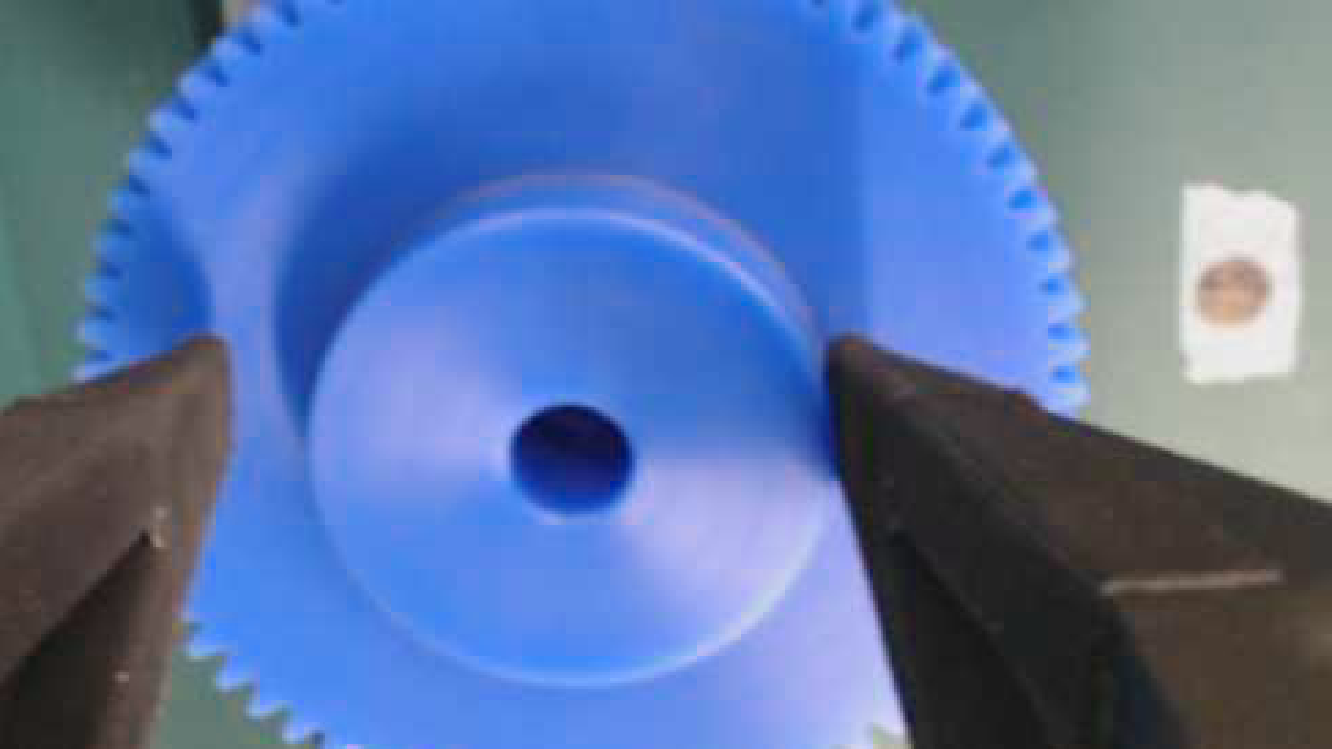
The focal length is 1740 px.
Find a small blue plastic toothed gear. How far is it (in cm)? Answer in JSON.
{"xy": [529, 209], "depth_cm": 14.0}
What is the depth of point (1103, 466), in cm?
11.8
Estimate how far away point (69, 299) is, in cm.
27.8
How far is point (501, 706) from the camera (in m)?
0.167
